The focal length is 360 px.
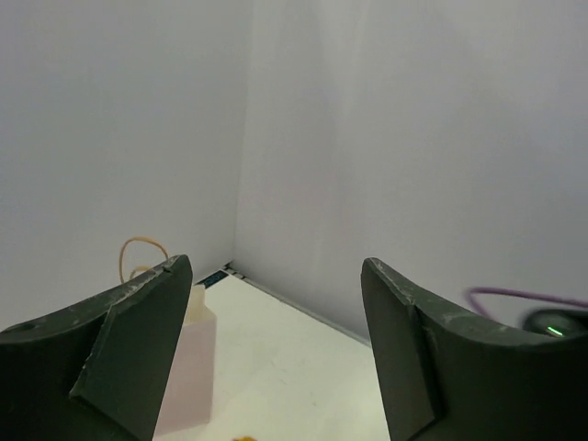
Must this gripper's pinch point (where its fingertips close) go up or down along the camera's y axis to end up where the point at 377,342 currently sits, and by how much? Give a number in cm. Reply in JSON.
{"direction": "down", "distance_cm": 2.4}

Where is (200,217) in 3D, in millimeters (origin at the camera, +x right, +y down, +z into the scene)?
(-196, -16, 820)

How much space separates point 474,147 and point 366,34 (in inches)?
10.82

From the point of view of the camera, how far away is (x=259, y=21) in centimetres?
74.6

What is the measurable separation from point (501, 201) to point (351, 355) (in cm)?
39.8

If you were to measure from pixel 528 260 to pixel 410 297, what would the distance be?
0.625m

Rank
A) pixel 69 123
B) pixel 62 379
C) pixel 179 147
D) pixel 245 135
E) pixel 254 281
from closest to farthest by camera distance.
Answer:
pixel 62 379 → pixel 69 123 → pixel 179 147 → pixel 245 135 → pixel 254 281

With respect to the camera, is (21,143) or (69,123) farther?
(69,123)

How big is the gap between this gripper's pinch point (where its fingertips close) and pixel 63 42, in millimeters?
510

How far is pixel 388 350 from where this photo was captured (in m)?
0.109

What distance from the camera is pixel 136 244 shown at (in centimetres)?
69.5

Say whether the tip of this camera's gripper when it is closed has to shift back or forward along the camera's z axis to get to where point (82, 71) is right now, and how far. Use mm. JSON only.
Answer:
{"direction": "forward", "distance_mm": 359}

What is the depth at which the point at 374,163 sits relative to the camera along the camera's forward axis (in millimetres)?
698

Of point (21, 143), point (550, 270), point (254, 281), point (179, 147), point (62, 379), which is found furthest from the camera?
point (254, 281)

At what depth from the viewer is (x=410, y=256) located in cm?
71.0

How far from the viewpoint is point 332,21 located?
2.185 ft

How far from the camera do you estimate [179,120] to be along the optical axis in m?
0.678

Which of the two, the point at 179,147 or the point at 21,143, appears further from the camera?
the point at 179,147

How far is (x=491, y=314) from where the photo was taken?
65.5 cm

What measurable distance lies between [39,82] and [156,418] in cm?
51.8

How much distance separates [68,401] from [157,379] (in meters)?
0.047

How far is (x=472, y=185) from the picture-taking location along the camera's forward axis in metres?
0.613

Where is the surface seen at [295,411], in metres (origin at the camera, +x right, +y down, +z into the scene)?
(0.014, 0.310, 0.594)

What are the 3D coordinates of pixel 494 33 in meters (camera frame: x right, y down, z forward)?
(0.313, -0.287, 0.538)

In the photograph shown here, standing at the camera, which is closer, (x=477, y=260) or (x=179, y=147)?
(x=477, y=260)

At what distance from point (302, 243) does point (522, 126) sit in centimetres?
48.1

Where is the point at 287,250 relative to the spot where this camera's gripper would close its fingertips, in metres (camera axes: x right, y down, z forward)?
(0.005, 0.047, 0.728)
